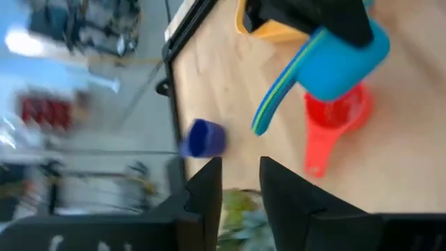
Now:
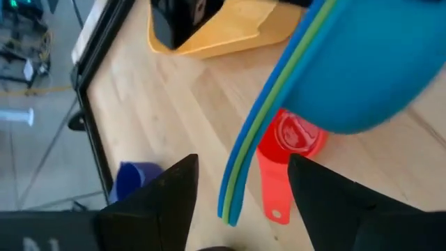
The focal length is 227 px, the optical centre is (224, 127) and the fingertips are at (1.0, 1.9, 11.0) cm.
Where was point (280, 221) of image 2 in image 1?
[316, 175]
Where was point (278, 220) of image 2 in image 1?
[314, 174]
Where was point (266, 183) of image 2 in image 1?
[311, 143]
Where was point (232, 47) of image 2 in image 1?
[299, 35]
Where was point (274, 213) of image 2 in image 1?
[313, 169]
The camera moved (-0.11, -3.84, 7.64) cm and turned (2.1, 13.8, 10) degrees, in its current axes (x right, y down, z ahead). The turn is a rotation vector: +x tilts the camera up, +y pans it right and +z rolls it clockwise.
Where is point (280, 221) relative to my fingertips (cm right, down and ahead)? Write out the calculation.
Same point in image 1: (316, 175)
Lens distortion: small
With the camera's turn undone = (316, 175) rotated by (-2.1, -13.8, -10) degrees = (265, 169)
Shift in y = 169 - 221 = -52 px
Pixels from centre = 169 - 127 = 42 px
Depth = (focal length · move down - pixels from centre · move ahead) / shift = (227 · (-3.84) - 42 · 7.64) / (-52) = (-871.68 - 320.88) / (-52) = -1192.56 / (-52) = 22.9 cm
Right of the camera = (x - centre x) · depth / focal length = (280 - 224) · 22.9 / 227 = 5.6 cm
Down from the camera = (y - centre y) · depth / focal length = (221 - 127) · 22.9 / 227 = 9.5 cm
Offset = (right, down, depth) - fingertips = (5.6, 9.5, 22.9) - (1.0, 1.9, 11.0) = (4.6, 7.6, 11.9) cm
Would the fingertips close on that exact spot? no
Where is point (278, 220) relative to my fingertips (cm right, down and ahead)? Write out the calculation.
Same point in image 1: (314, 174)
Lens distortion: small
With the camera's turn undone = (314, 174) rotated by (-2.1, -13.8, -10) degrees = (263, 169)
Shift in y = 169 - 220 = -51 px
Pixels from centre = 169 - 127 = 42 px
Depth = (focal length · move down - pixels from centre · move ahead) / shift = (227 · (-3.84) - 42 · 7.64) / (-51) = (-871.68 - 320.88) / (-51) = -1192.56 / (-51) = 23.4 cm
Right of the camera = (x - centre x) · depth / focal length = (278 - 224) · 23.4 / 227 = 5.6 cm
Down from the camera = (y - centre y) · depth / focal length = (220 - 127) · 23.4 / 227 = 9.6 cm
Offset = (right, down, depth) - fingertips = (5.6, 9.6, 23.4) - (1.0, 1.9, 11.0) = (4.6, 7.7, 12.4) cm
Would the fingertips close on that exact spot? no
